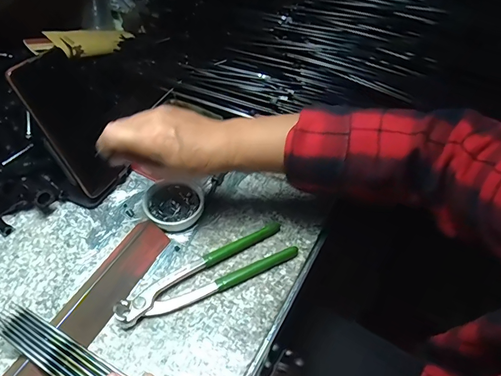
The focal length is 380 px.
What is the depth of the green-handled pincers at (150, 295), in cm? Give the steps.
Endpoints: (123, 329), (293, 246)
Physical size ~ 20.0 cm
Apparent size = sqrt((293 - 123)**2 + (329 - 246)**2) = 189 px
Distance = focal length * physical size / apparent size = 380 * 20.0 / 189 = 40.2 cm
